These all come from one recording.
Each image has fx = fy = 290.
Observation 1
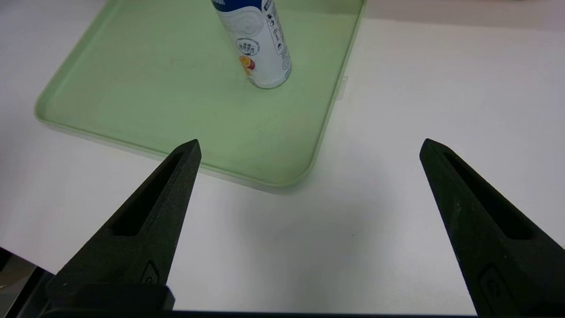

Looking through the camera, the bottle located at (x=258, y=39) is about 25 centimetres away.
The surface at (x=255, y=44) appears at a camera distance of 25 centimetres.
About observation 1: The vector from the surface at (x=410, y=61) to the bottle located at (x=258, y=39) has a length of 16 centimetres.
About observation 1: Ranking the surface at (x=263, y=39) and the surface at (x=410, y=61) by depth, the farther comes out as the surface at (x=410, y=61).
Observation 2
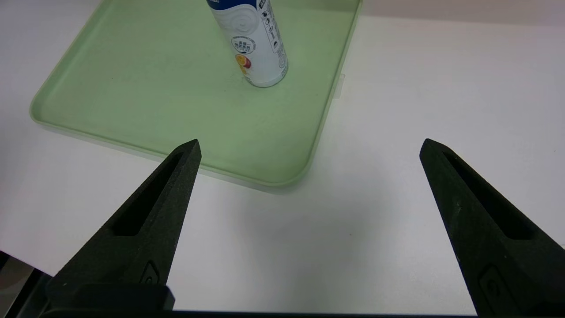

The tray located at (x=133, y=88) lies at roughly 36 centimetres from the camera.
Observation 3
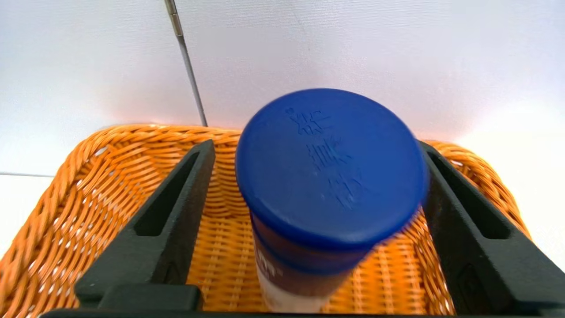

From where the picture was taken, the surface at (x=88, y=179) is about 20 centimetres away.
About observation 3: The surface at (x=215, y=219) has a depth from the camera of 26 centimetres.
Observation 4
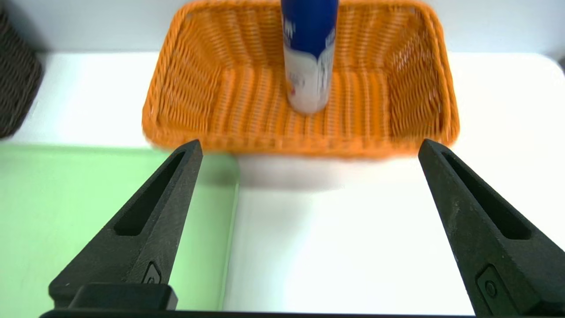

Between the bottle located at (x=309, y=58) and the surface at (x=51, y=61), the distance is 43 centimetres.
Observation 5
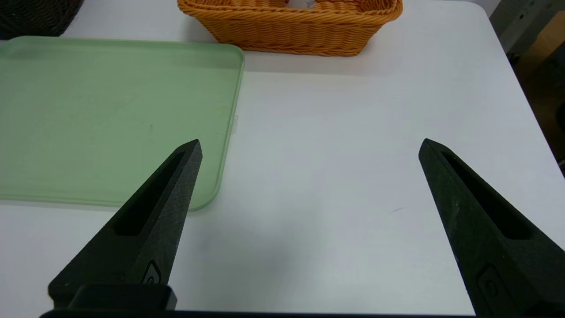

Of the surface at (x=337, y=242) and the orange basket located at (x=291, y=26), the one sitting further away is the orange basket located at (x=291, y=26).
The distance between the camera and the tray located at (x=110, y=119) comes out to 38 centimetres.
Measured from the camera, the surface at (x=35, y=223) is 31 centimetres away.
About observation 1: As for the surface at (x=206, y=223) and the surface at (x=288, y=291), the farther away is the surface at (x=206, y=223).
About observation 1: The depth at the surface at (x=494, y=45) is 28 centimetres.
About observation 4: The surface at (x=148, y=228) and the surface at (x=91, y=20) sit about 45 centimetres from each other.
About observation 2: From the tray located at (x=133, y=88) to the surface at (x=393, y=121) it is 31 centimetres.
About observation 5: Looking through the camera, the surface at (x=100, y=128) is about 37 centimetres away.
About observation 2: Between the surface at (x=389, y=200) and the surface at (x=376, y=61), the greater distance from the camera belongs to the surface at (x=376, y=61).
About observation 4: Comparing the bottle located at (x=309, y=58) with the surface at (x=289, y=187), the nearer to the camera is the bottle located at (x=309, y=58).
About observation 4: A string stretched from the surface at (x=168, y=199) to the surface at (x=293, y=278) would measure 24 centimetres.
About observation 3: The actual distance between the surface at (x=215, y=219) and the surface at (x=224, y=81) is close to 13 centimetres.
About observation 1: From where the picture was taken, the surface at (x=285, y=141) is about 29 centimetres away.
